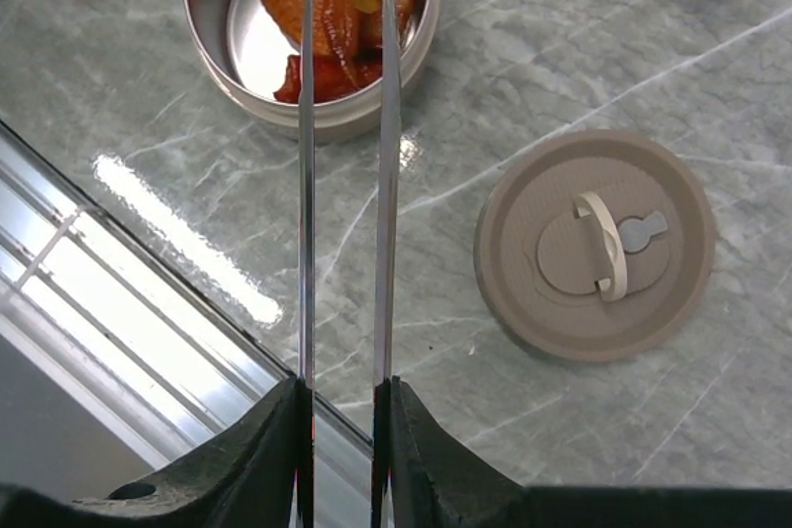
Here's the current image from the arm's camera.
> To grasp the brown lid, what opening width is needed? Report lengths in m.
0.114 m.
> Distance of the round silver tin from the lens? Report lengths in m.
0.281 m.
